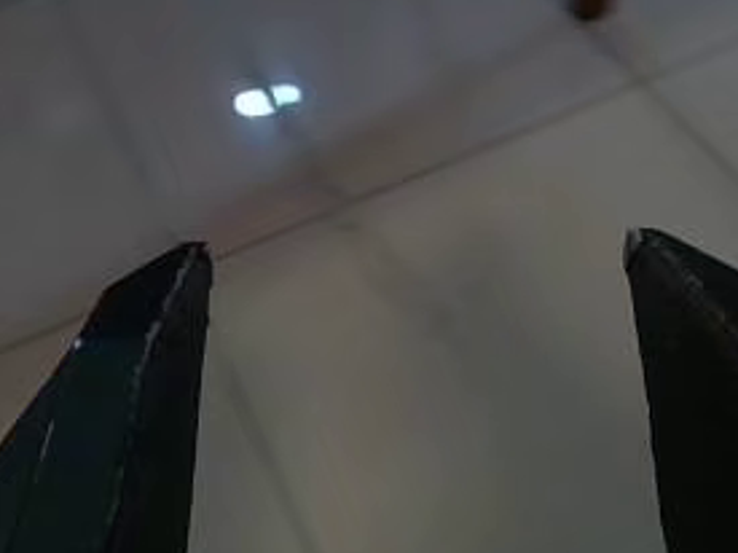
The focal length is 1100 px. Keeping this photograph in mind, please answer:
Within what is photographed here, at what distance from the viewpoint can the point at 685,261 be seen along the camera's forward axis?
10.6 centimetres

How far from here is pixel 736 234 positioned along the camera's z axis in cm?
110.3

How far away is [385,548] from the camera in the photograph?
0.96 m

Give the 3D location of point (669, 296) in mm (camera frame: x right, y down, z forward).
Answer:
(27, 2, 103)

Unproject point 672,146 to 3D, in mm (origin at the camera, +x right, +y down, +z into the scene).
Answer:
(320, -138, 1181)

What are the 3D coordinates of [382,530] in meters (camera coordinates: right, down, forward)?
(0.010, 0.211, 0.971)

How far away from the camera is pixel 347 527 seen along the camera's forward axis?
974mm

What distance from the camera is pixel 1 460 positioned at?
0.08m

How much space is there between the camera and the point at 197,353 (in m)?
0.10

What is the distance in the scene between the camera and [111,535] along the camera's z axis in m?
0.07

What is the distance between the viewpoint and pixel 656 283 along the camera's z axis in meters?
0.11

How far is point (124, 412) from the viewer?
0.08m
